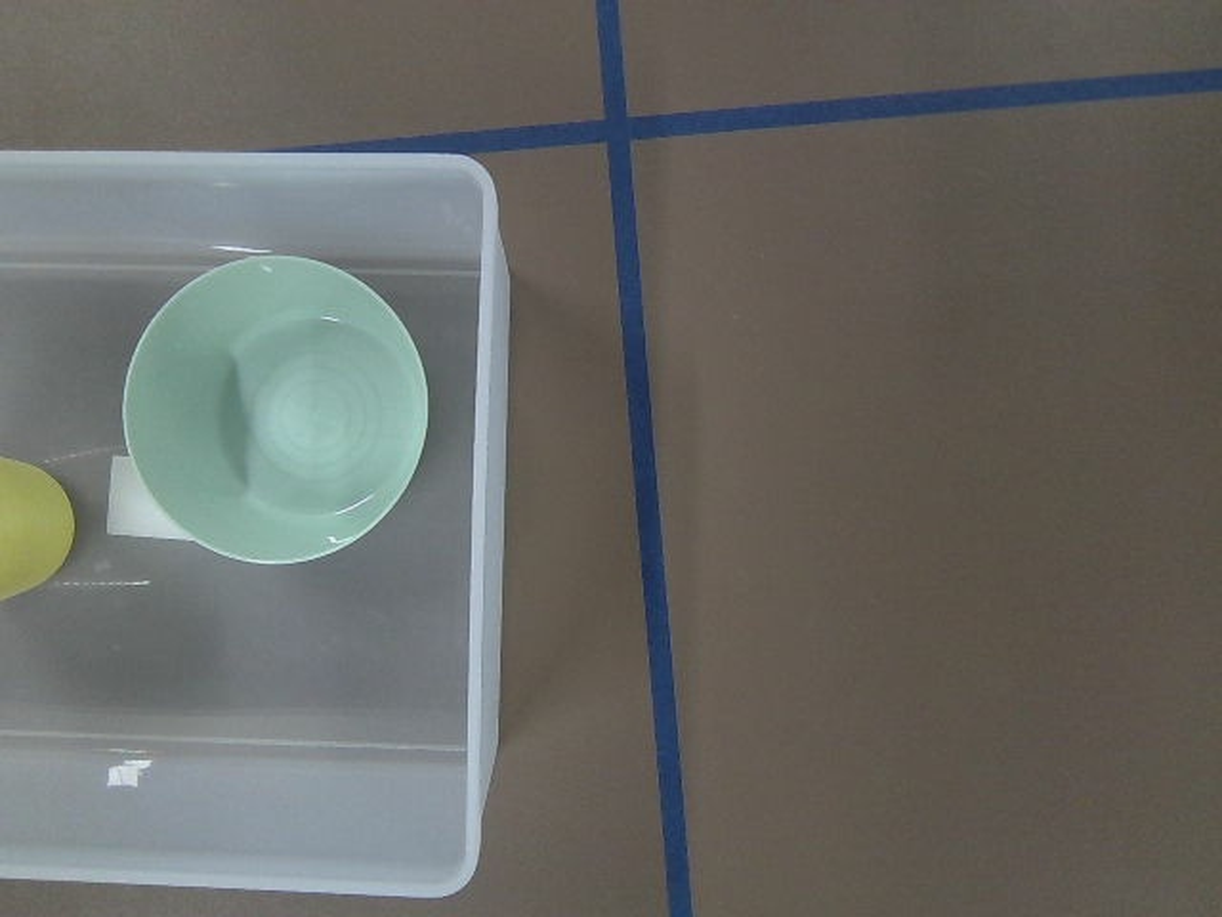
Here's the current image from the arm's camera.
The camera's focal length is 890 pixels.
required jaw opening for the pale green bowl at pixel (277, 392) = 117 mm
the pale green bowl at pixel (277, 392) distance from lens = 387 mm
